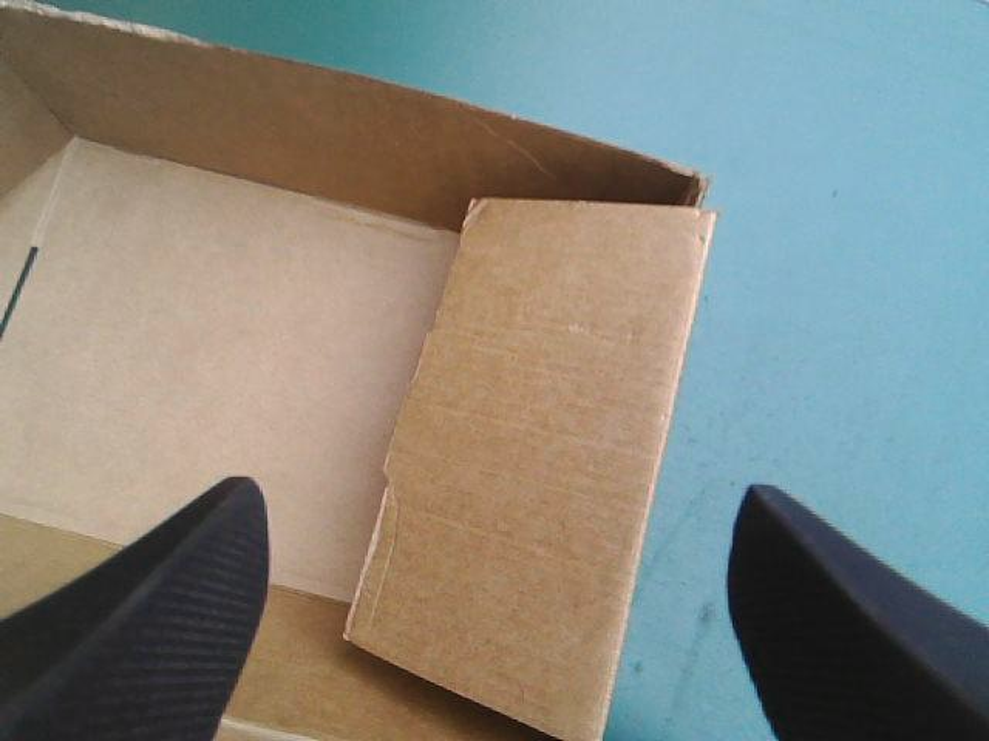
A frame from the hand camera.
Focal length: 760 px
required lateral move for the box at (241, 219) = left
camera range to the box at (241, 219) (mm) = 366
